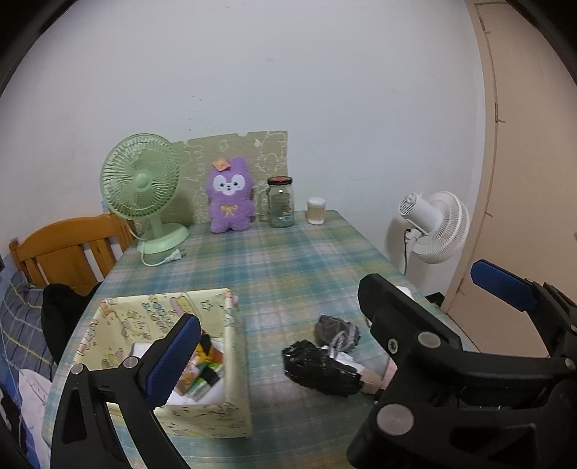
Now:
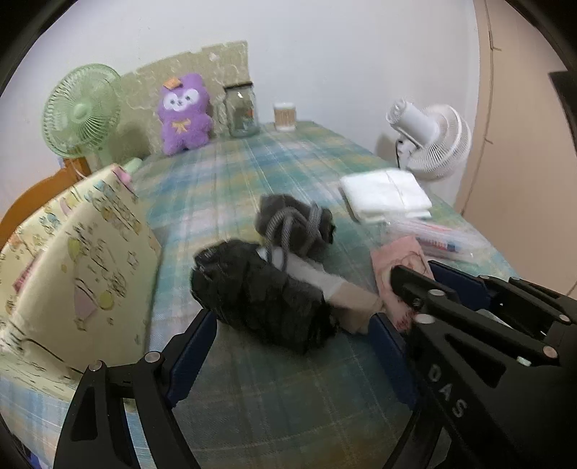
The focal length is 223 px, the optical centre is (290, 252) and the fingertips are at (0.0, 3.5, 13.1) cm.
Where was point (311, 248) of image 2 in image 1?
[347, 348]
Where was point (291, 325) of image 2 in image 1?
[338, 389]
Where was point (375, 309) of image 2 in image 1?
[382, 387]
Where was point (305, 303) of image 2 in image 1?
[348, 378]
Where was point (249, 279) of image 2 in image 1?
[324, 367]
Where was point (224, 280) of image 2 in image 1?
[309, 367]
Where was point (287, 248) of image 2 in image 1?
[338, 349]
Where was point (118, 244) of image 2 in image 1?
[240, 346]
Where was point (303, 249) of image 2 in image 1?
[341, 350]
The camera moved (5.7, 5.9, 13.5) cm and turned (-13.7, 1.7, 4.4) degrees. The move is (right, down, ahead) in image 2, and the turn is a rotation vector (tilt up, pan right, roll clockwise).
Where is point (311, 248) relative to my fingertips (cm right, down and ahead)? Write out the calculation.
Same point in image 1: (347, 348)
Lens distortion: too large to triangulate
Depth ≈ 16.1 cm
Right of the camera = (x - centre x) · depth / focal length = (311 - 290) · 16.1 / 223 = 1.5 cm
Down from the camera = (y - centre y) · depth / focal length = (248 - 252) · 16.1 / 223 = -0.3 cm
From the fingertips = (right, down, depth) - fingertips = (1.5, -0.3, 16.1) - (0.0, 3.5, 13.1) = (1.5, -3.8, 3.0) cm
Would closing now pinch that exact spot? no
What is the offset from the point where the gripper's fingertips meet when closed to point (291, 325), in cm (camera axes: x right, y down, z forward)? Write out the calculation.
Same point in image 1: (338, 389)
Lens distortion: too large to triangulate
Depth ≈ 11.3 cm
Right of the camera ≈ 0.0 cm
Down from the camera ≈ 3.9 cm
From the fingertips = (right, down, depth) - fingertips = (0.0, 3.9, 11.3) - (0.0, 3.5, 13.1) = (0.0, 0.4, -1.8) cm
Would closing now pinch that exact spot? yes
